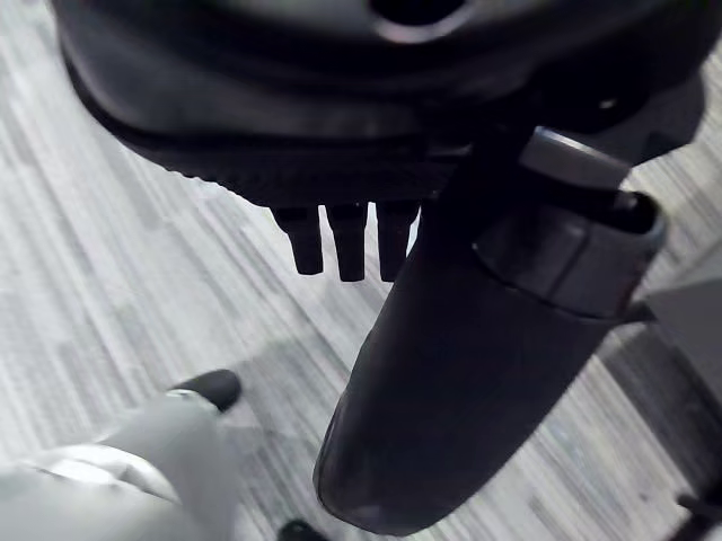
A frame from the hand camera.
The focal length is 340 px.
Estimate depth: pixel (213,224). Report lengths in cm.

62.7

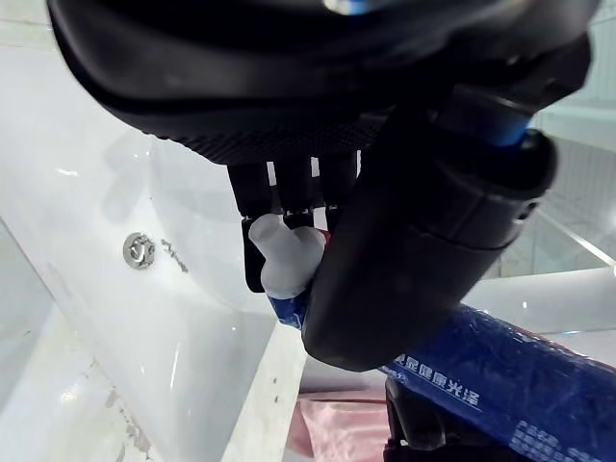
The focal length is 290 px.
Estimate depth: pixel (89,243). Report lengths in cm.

36.1

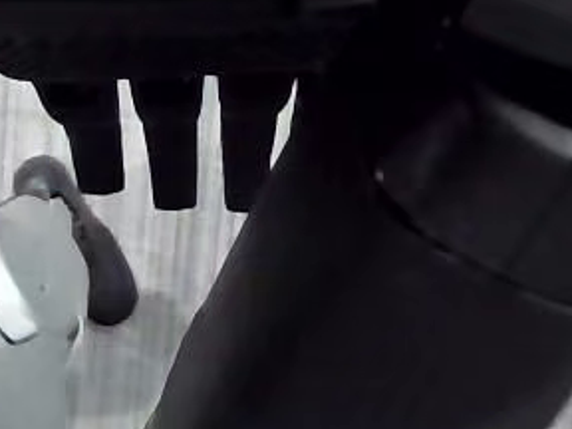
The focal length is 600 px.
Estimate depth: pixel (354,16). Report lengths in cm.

6.5

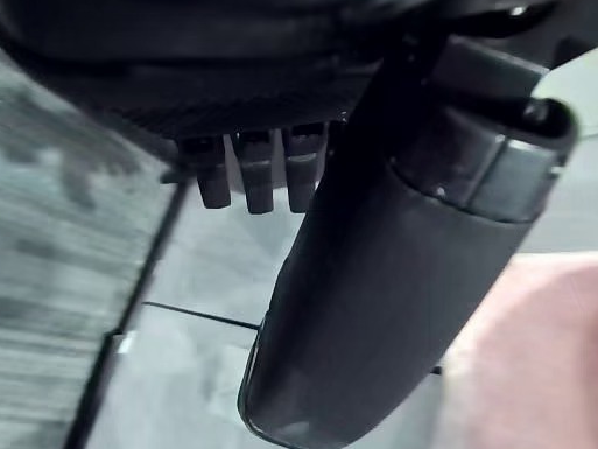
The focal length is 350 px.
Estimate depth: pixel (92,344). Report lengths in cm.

65.1

